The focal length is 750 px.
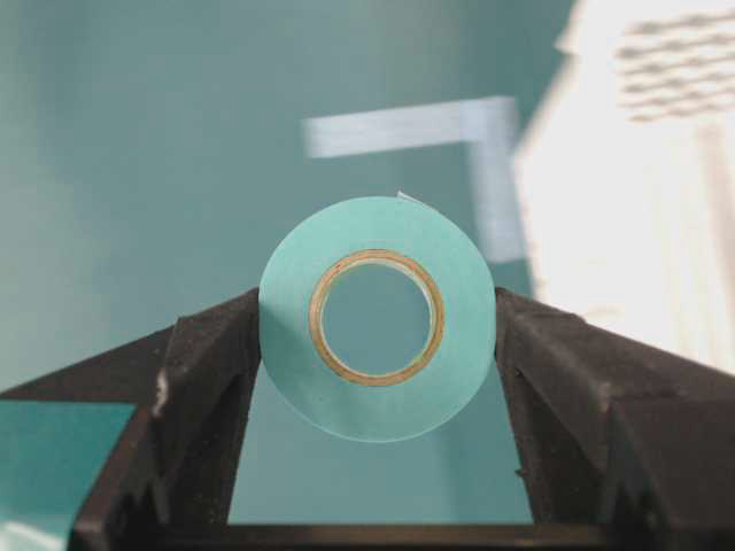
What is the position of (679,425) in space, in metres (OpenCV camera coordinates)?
(0.036, 0.016, 0.084)

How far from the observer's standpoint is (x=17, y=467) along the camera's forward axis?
7.8 cm

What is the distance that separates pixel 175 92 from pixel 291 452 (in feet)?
0.524

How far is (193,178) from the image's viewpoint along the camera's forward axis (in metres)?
0.314

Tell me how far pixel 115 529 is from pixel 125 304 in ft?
0.785

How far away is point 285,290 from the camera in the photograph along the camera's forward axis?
15.3 centimetres

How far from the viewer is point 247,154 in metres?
0.316

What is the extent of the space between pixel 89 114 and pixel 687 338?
0.884 ft

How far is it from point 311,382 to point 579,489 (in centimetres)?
5.9

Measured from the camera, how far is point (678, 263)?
1.039 feet

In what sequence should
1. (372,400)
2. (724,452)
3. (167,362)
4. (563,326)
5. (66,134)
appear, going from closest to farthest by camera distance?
(724,452) → (167,362) → (563,326) → (372,400) → (66,134)

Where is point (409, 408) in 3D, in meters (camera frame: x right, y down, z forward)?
(0.009, 0.025, 0.153)

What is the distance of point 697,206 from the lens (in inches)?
12.58

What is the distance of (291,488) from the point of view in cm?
30.3

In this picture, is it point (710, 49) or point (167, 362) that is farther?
point (710, 49)

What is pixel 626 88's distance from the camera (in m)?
0.326

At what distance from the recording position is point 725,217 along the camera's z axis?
1.048 ft

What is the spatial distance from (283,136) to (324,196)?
3.2cm

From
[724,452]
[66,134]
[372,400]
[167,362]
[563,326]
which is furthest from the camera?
[66,134]

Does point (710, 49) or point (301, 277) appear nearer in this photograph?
point (301, 277)

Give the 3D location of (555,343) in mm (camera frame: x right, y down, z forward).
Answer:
(30, 9, 116)

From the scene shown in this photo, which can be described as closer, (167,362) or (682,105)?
(167,362)

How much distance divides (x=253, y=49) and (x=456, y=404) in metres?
0.221
